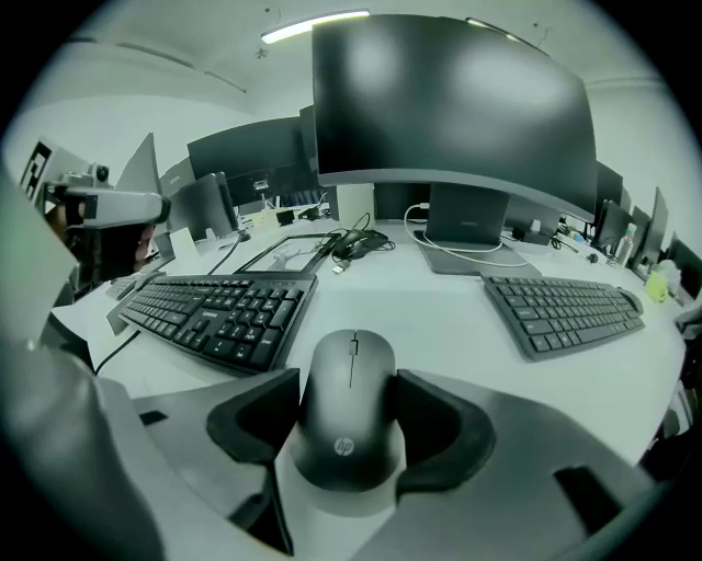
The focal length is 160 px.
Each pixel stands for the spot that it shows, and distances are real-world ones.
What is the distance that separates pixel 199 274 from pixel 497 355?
52.9cm

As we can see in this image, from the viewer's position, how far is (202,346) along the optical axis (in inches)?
4.84

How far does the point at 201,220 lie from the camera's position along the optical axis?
1.688ft

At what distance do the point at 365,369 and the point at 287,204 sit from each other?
4.300 ft

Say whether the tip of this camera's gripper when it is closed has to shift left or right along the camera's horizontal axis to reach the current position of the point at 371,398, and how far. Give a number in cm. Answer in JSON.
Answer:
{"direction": "right", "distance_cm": 1.8}

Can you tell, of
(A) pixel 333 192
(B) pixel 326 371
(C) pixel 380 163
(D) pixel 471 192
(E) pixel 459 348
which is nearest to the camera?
(B) pixel 326 371

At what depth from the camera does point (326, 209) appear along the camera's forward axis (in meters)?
0.626

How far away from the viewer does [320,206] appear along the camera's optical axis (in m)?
0.692

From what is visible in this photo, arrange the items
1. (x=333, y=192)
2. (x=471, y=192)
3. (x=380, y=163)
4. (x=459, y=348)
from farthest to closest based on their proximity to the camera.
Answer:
(x=333, y=192) → (x=471, y=192) → (x=380, y=163) → (x=459, y=348)

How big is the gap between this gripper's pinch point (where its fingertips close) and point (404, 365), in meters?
0.057

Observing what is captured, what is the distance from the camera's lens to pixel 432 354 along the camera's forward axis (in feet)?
0.427

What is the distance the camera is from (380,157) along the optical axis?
18.9cm

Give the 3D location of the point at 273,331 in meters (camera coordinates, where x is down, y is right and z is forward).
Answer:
(0.043, -0.069, 0.136)

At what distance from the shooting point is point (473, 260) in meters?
0.233

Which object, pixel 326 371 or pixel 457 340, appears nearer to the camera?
pixel 326 371

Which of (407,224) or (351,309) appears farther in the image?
(407,224)

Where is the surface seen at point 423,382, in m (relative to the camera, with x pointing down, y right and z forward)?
(0.047, 0.034, 0.067)

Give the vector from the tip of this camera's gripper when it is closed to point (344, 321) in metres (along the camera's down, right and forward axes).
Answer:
(-0.013, 0.001, 0.064)

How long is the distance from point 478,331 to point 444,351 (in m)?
0.049

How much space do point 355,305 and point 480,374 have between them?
14.2cm

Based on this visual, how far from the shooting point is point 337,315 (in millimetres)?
180

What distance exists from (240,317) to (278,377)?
110mm

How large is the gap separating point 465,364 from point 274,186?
0.895m

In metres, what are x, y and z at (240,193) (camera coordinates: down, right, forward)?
(-0.423, -0.516, 0.634)

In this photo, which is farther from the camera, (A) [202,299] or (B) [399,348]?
(A) [202,299]

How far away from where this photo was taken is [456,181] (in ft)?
0.597

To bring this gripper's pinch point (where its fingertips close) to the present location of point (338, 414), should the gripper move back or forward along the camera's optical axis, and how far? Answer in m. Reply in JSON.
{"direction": "back", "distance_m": 0.035}
